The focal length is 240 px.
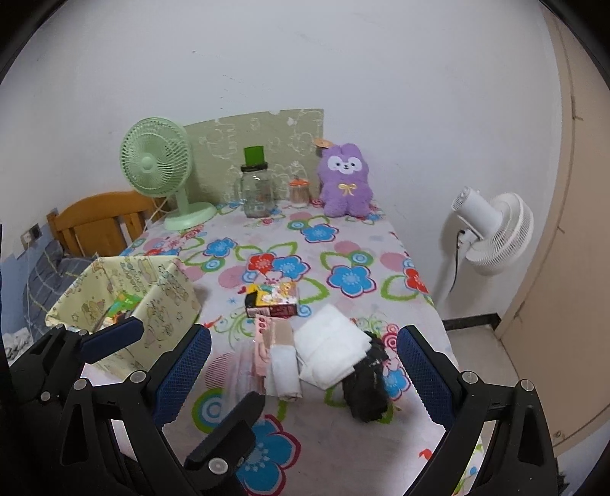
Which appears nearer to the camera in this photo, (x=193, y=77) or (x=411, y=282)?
(x=411, y=282)

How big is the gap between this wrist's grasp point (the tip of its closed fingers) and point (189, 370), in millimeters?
68

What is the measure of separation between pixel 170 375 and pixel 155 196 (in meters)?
0.608

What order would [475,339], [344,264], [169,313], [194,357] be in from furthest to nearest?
[475,339] > [344,264] > [169,313] > [194,357]

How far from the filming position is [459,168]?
620 mm

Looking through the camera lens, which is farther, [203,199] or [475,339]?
[475,339]

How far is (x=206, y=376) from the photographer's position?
239 mm

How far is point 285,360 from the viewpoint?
0.763 ft

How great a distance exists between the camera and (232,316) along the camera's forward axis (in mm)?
319

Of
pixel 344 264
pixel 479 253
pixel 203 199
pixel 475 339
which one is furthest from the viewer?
pixel 475 339

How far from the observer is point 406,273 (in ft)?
1.261

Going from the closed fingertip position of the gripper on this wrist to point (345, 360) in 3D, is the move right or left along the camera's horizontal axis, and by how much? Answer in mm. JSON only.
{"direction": "right", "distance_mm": 40}

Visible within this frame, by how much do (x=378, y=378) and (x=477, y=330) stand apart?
4.216 feet

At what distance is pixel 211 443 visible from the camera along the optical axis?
63 mm

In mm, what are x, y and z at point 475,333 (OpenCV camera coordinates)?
(985, 408, 1026)

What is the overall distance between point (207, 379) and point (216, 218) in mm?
493

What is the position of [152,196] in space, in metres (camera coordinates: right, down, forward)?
(-0.402, -0.174, 0.520)

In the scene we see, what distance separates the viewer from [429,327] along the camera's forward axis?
280 mm

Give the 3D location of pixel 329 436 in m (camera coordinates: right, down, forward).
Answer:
(0.026, 0.168, 0.179)

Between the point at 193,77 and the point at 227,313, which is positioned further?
the point at 193,77

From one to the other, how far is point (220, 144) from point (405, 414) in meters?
0.770

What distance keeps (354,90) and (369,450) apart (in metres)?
0.762

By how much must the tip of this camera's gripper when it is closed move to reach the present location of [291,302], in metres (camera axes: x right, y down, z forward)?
(-0.016, 0.017, 0.177)

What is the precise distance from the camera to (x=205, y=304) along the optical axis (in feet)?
1.123

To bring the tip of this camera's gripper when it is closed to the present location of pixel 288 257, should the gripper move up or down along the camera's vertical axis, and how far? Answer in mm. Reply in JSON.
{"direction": "up", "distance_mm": 43}

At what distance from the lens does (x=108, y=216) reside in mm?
725

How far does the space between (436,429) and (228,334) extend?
279mm
